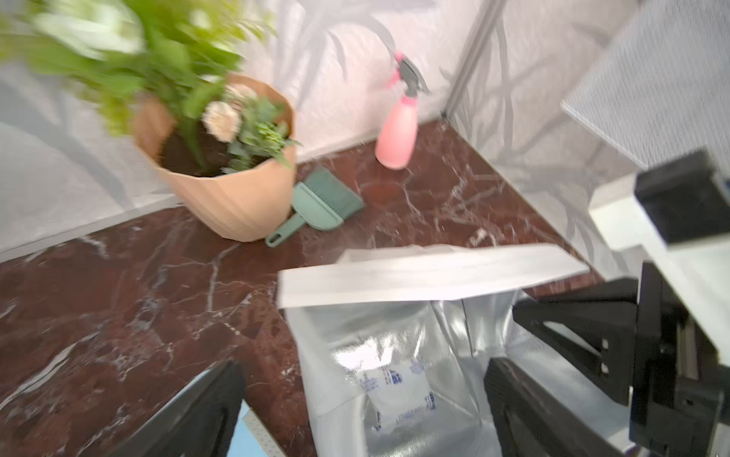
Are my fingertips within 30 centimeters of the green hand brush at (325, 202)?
no
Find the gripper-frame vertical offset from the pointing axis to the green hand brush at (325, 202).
10.3 centimeters down
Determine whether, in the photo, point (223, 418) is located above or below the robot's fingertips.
below
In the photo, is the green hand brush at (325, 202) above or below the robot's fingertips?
above
